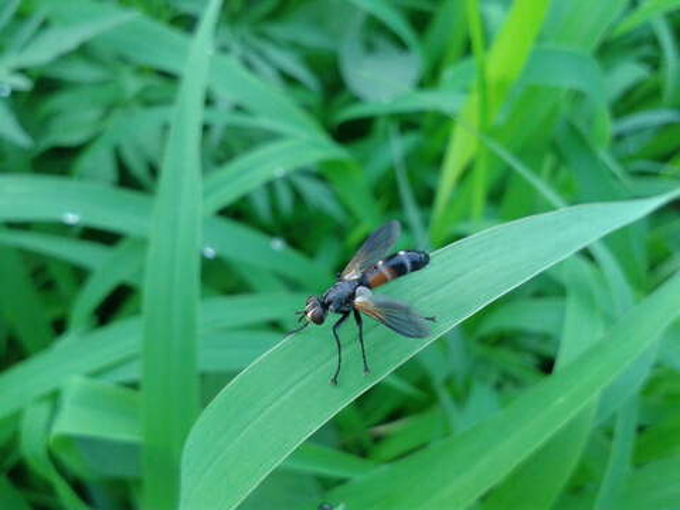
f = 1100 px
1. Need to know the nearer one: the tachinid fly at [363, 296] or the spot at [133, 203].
The tachinid fly at [363, 296].
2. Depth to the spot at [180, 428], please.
It's 8.9 cm away.
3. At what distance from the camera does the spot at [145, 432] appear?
Looks like 8.9 cm.
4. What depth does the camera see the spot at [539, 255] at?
8.0 cm.
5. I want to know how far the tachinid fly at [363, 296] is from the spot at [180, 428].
2.0 cm or so.
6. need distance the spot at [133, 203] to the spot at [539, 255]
They're about 4.5 cm apart.
